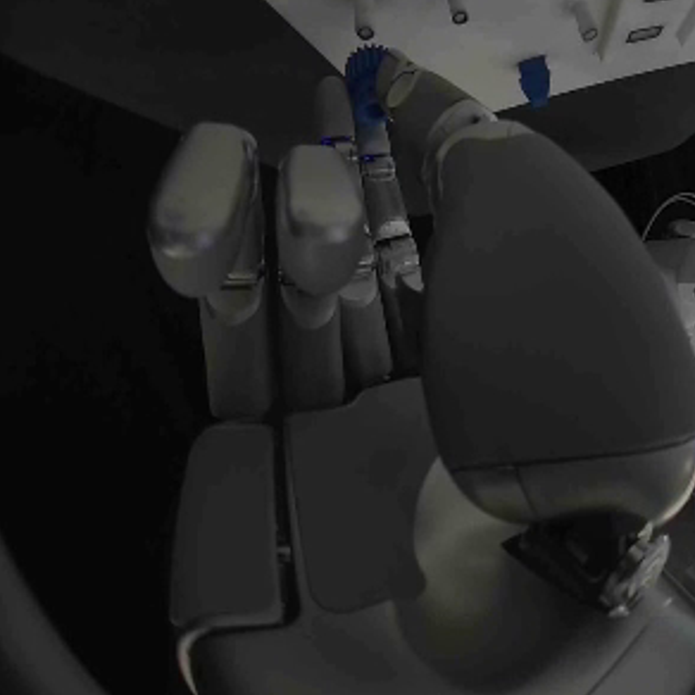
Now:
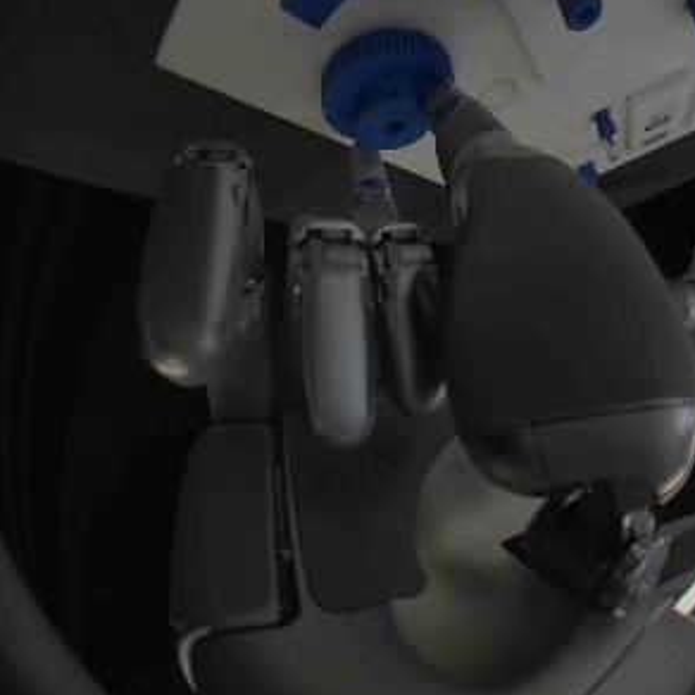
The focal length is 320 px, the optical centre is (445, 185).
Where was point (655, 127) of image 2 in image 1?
[657, 1]
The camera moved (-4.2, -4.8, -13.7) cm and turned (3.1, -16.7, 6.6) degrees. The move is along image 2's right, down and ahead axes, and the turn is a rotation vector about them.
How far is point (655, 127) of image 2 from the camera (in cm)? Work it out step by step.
Match in image 1: (657, 1)
Lens distortion: too large to triangulate
Depth: about 24.6 cm
